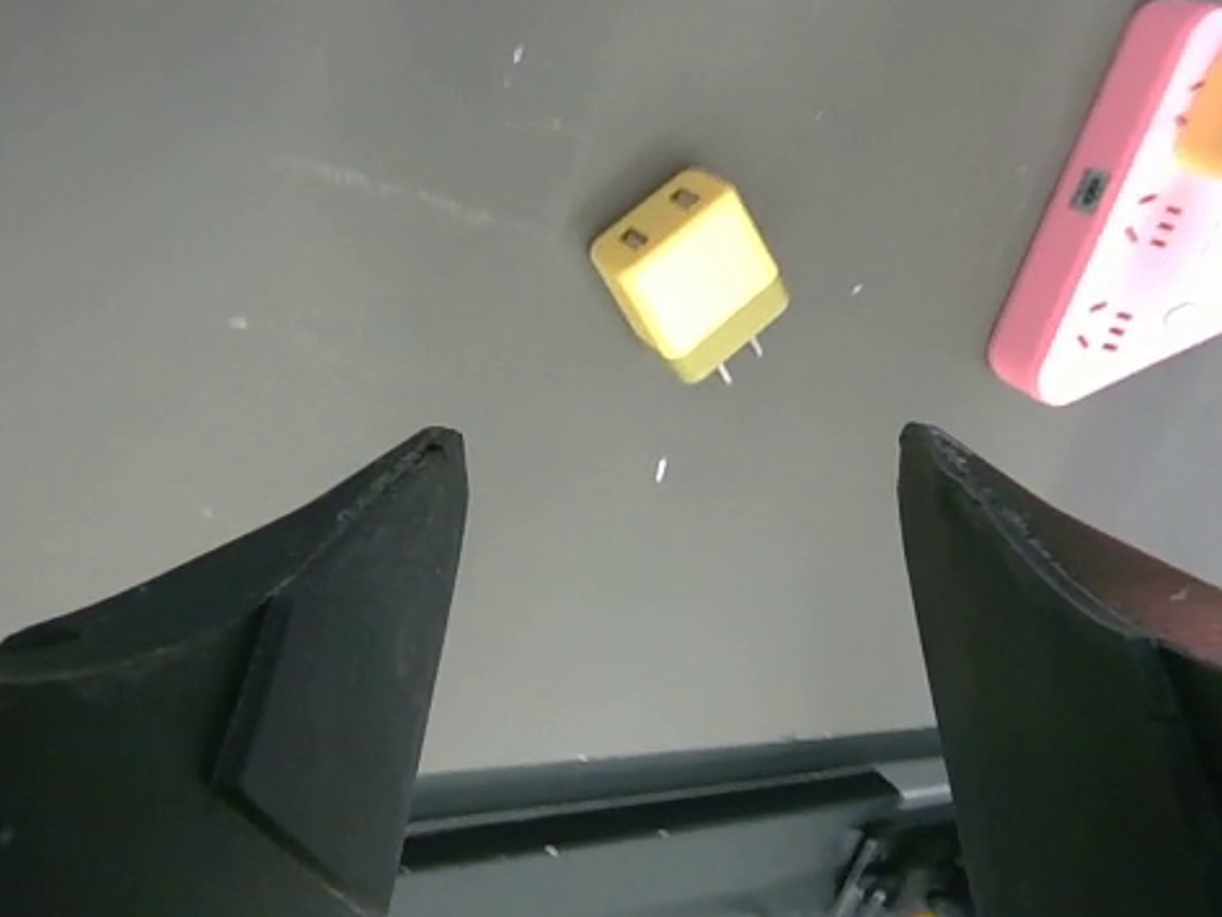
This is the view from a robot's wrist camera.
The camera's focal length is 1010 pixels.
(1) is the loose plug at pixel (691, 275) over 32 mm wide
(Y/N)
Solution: Y
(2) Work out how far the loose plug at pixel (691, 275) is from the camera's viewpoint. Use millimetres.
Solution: 271 mm
